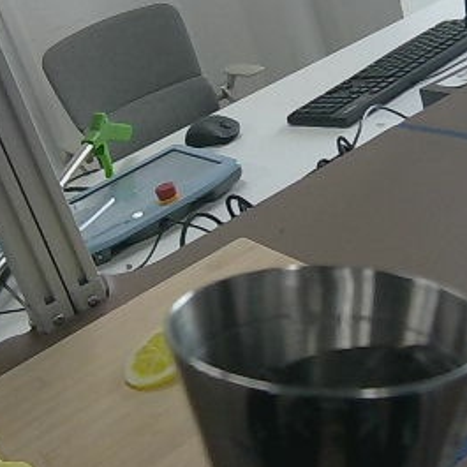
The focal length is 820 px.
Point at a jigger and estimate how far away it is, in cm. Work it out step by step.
Pixel: (328, 450)
Endpoints: (196, 426), (464, 426)
Size in pixels = 464 - 196 = 268 px
True size ≈ 5.5 cm
Distance = focal length · true size / size in pixels = 820 · 5.5 / 268 = 16.8 cm
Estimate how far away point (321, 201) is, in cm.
78.6
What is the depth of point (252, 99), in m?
1.616
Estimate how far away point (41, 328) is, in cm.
69.9
